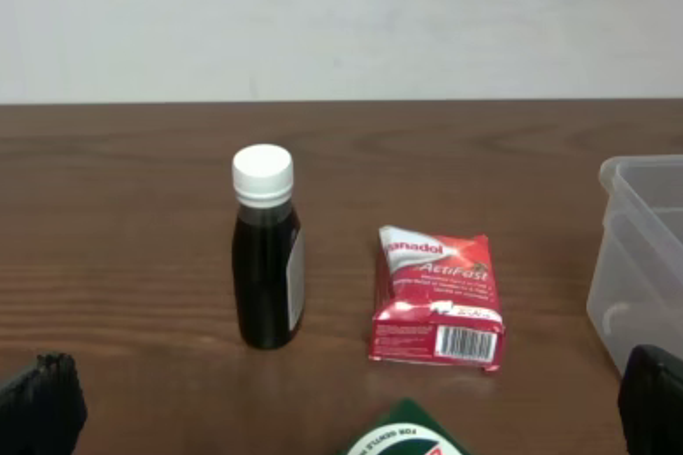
[INFO] tool tip to the bottle: 7.5 inches
